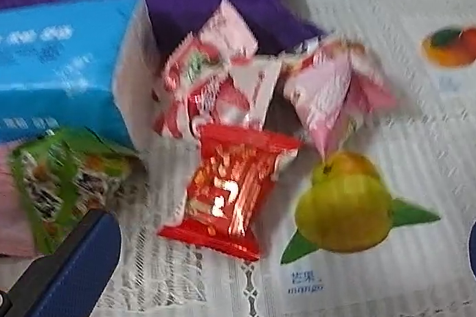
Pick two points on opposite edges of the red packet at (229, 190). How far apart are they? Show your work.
Physical span ≈ 6.7 cm
Endpoints: (209, 247), (253, 127)
Span in the image = √((253 - 209)² + (247 - 127)²) = 128 px
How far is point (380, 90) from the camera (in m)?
0.23
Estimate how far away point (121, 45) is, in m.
0.23
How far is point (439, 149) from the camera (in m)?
0.25
